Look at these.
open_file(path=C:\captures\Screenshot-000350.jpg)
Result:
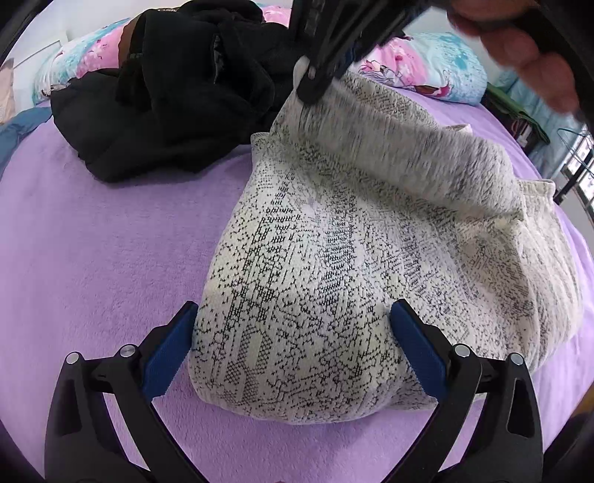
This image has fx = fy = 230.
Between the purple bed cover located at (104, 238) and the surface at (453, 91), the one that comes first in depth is the purple bed cover located at (104, 238).
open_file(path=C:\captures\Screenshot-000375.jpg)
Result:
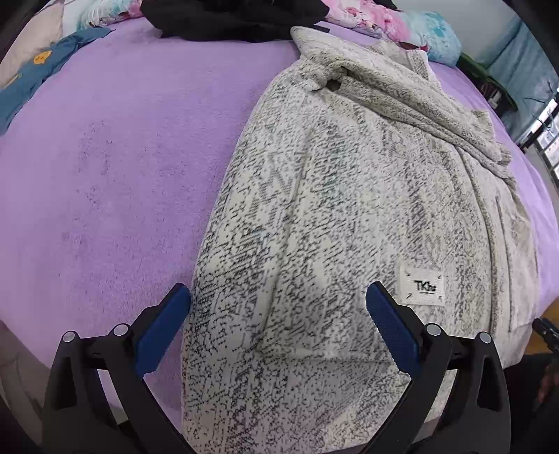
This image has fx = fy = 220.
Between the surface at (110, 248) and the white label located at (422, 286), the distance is 22.9 cm.
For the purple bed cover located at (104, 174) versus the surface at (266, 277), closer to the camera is the surface at (266, 277).
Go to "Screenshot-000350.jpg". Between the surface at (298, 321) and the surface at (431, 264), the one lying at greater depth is the surface at (431, 264).
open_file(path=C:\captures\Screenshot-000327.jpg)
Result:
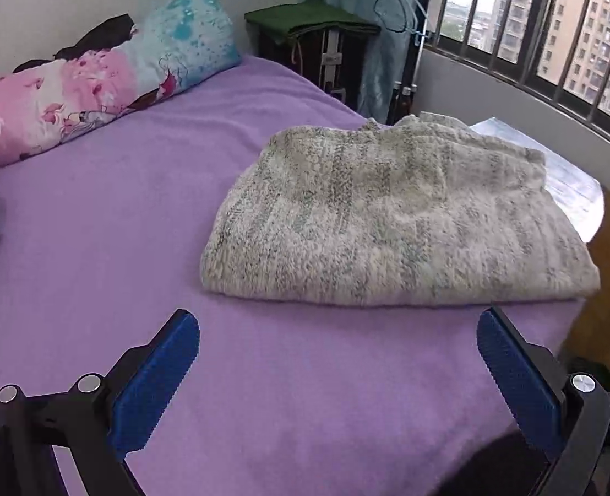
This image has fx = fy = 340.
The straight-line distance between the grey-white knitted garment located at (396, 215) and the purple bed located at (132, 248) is 38.2 cm.
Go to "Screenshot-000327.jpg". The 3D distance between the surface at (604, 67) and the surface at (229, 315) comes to 110.3 cm.
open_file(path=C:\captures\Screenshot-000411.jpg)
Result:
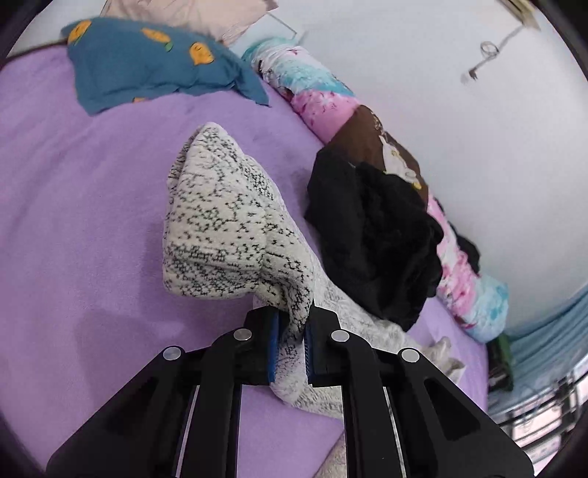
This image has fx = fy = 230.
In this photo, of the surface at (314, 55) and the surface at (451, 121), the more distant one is the surface at (314, 55).
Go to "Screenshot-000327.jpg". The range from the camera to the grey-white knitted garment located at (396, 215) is 42.9 cm.
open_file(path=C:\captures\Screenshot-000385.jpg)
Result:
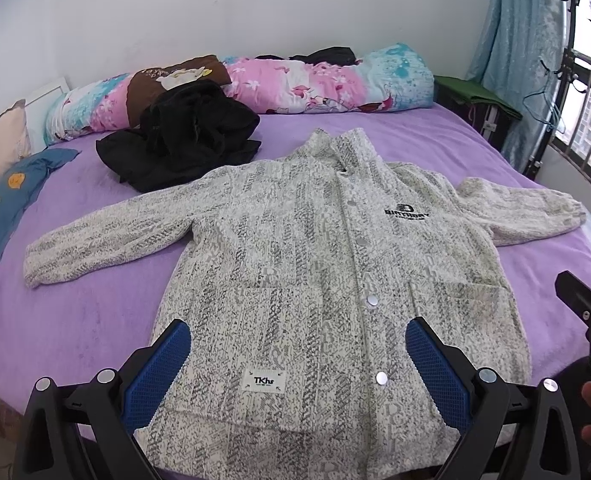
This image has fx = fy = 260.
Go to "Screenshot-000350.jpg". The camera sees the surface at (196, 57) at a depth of 15.9 cm.
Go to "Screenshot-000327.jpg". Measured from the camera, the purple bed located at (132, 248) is 46.4 cm away.
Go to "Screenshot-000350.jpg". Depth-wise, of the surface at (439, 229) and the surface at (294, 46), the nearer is the surface at (439, 229).
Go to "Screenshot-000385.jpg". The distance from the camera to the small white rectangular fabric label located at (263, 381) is 26.8 cm.
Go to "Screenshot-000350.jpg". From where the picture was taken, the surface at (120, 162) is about 16.8 cm away.
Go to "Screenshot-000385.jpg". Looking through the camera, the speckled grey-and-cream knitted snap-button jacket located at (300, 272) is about 38.2 cm away.
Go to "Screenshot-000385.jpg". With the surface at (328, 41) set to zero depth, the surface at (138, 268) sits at -67.6 cm.
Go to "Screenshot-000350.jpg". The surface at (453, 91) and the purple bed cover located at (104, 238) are 97.6 cm apart.
